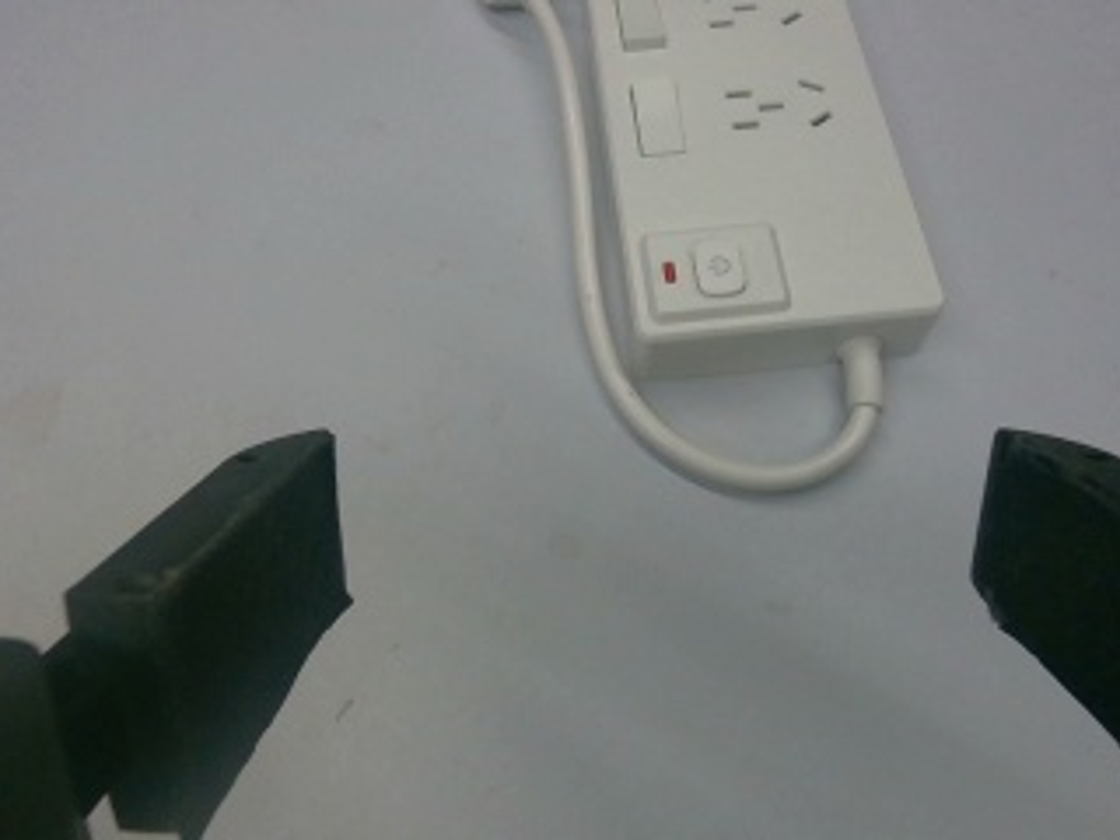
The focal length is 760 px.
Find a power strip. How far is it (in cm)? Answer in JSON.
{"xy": [771, 236], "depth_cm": 21.3}
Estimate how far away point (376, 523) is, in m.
0.21
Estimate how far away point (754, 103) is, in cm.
23.5
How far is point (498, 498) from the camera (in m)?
0.21
